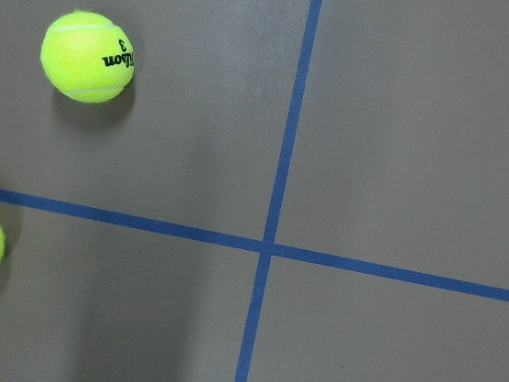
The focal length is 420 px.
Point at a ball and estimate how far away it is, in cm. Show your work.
Pixel: (86, 51)
Endpoints: (59, 90), (114, 24)
Size in pixels = sqrt((114 - 59)^2 + (90 - 24)^2) = 86 px
Real size ≈ 6.6 cm
Distance from the camera = focal length * real size / size in pixels = 420 * 6.6 / 86 = 32.2 cm
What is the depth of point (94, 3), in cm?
37.7
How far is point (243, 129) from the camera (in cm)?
37.3
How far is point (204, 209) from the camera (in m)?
0.362
